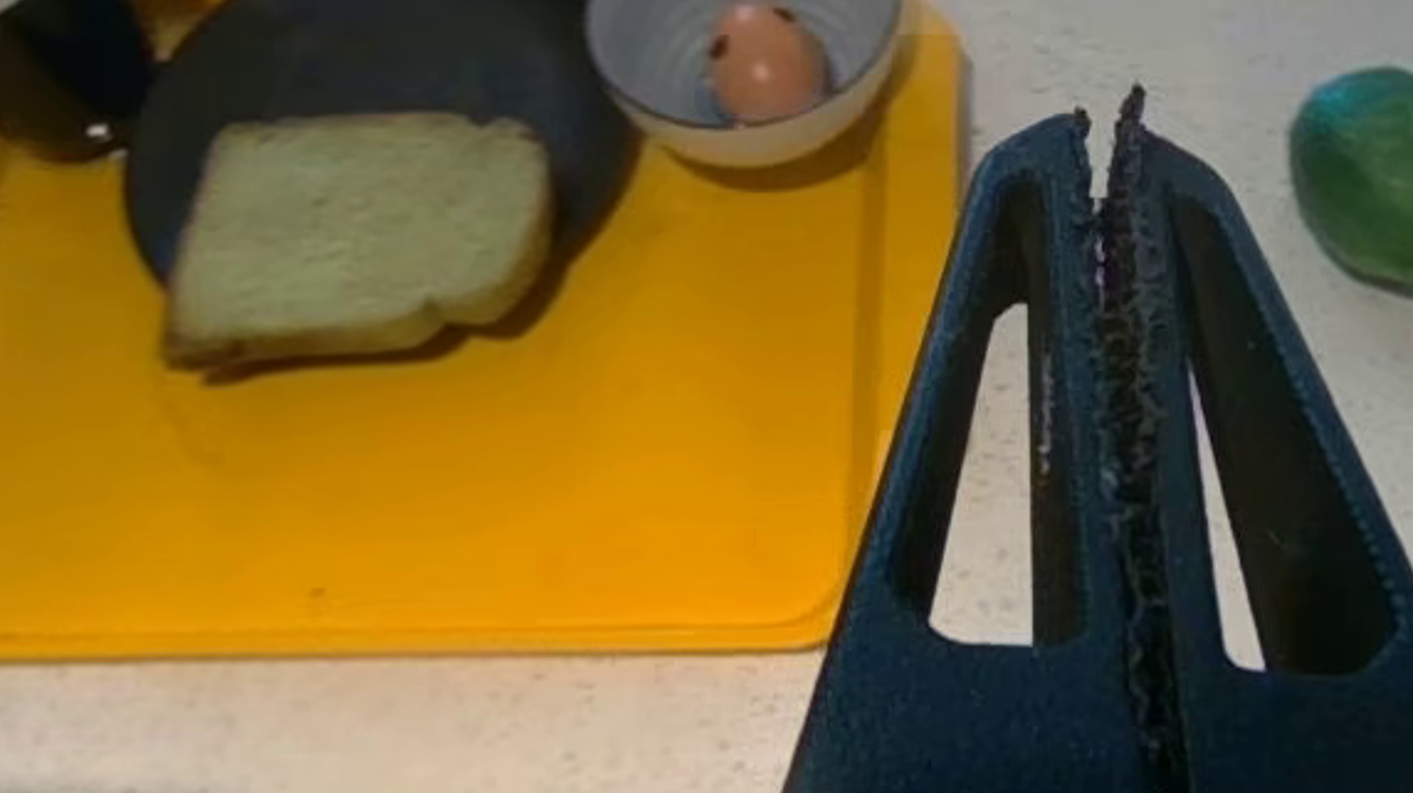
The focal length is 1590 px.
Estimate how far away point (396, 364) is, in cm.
58.7
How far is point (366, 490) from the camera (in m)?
0.561
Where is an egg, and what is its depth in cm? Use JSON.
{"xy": [771, 75], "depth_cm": 59.2}
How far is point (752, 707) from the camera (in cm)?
51.0
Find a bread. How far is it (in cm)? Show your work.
Location: (366, 223)
Edges: (180, 250), (549, 218)
Span in pixels = √((549 - 180)² + (250 - 218)²) = 370 px
Actual span ≈ 13.8 cm
Depth = focal length × actual span / span in pixels = 1590 × 13.8 / 370 = 59.3 cm
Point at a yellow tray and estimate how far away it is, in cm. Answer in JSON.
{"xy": [564, 490], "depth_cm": 55.5}
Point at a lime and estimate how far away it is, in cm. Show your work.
Location: (1396, 186)
Edges: (1393, 67), (1393, 285)
Span in pixels = 285 - 67 = 218 px
Actual span ≈ 7.5 cm
Depth = focal length × actual span / span in pixels = 1590 × 7.5 / 218 = 54.7 cm
